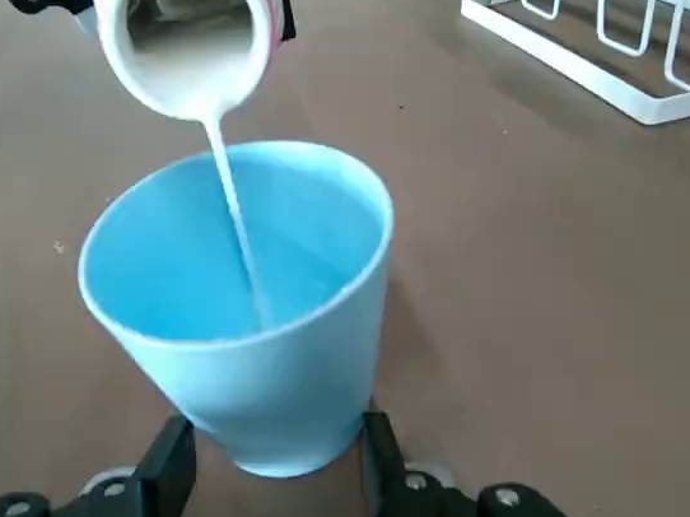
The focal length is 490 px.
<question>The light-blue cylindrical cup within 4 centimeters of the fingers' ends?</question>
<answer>no</answer>
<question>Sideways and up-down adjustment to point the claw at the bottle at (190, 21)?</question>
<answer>left 2.5 centimeters, up 12.2 centimeters</answer>
